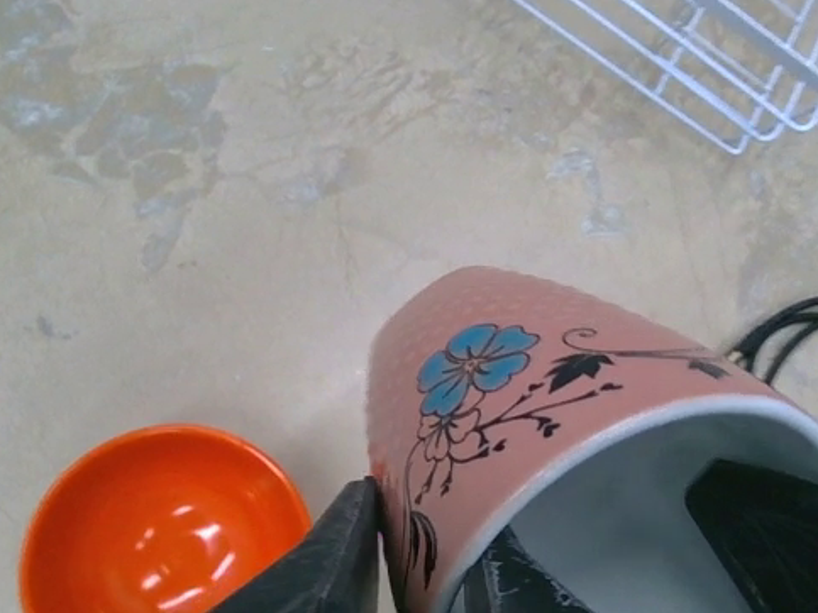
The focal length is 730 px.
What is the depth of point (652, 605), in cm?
15.6
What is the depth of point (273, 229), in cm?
37.8
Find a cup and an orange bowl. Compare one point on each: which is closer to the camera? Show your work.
Cup: pixel (552, 410), depth ≈ 11.1 cm
Orange bowl: pixel (168, 519), depth ≈ 31.9 cm
Compare the depths: 11.1 < 31.9
Closer: cup
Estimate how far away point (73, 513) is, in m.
0.29
